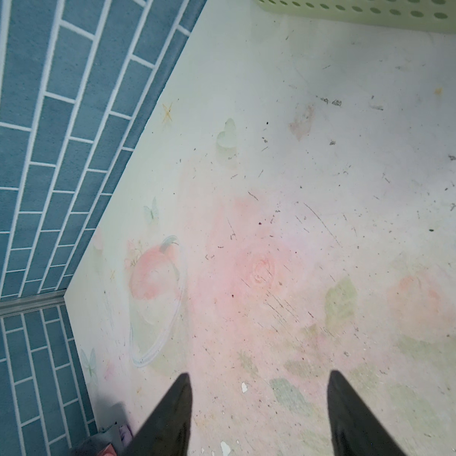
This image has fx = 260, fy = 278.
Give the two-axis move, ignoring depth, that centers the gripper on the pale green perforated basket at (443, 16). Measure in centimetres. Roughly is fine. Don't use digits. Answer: twelve centimetres right, then thirteen centimetres up
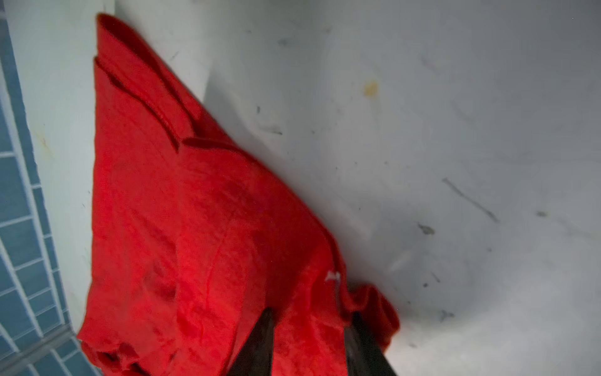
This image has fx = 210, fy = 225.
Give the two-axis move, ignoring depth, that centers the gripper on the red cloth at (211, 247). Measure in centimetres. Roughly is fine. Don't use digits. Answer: five centimetres left, then two centimetres up
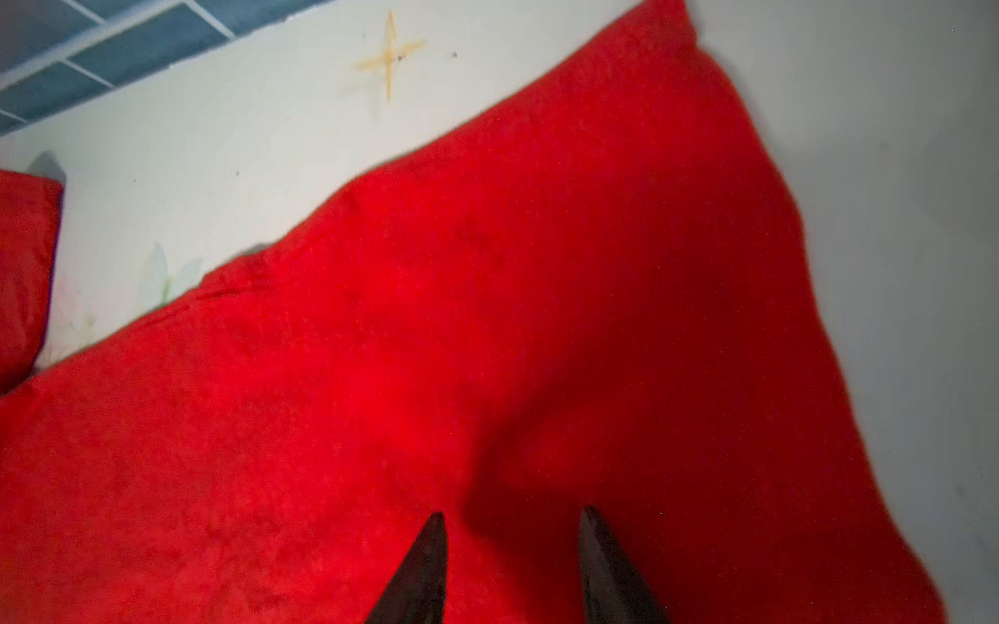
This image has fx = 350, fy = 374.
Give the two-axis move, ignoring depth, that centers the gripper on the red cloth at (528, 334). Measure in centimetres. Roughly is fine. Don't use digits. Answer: one centimetre right, then four centimetres up
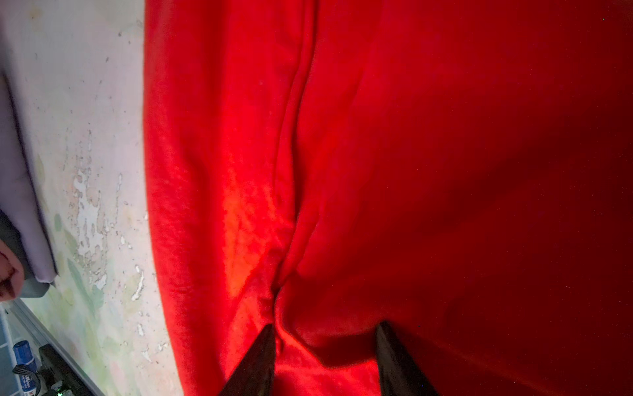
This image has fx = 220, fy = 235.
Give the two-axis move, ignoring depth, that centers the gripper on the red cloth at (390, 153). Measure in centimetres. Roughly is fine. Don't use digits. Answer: two centimetres right, then seven centimetres up
